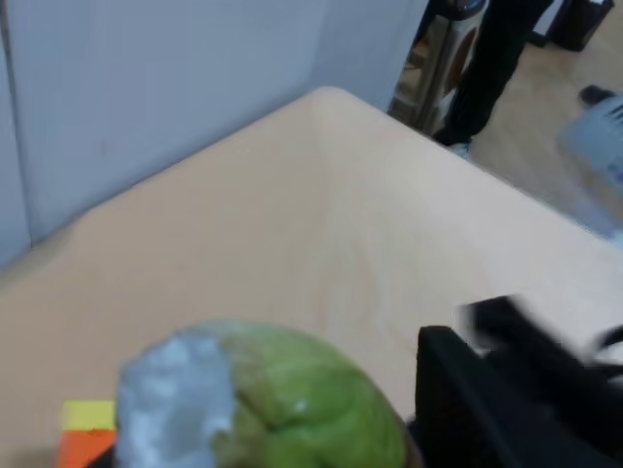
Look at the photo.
From the viewpoint of this photo, the surface at (9, 332) is 0.410 m away.
The camera sees the surface at (578, 51) at a depth of 2.662 m.
The scene depth at the surface at (523, 107) is 2.189 m.
Looking through the camera, the surface at (381, 297) is about 0.512 m away.
Comparing how far the surface at (394, 146) and the surface at (187, 210) are from the camera, the farther is the surface at (394, 146).
Seen from the camera, the surface at (341, 245) lies at a depth of 0.547 m.
The straight-line distance between the surface at (381, 297) and the surface at (341, 245) is 0.065 m.
